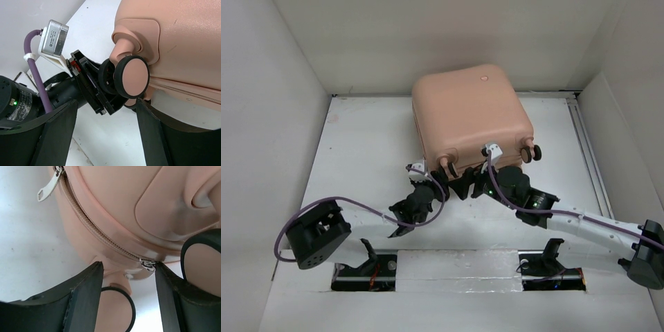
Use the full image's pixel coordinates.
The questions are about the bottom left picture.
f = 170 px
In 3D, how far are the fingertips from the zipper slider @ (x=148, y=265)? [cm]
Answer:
1.7 centimeters
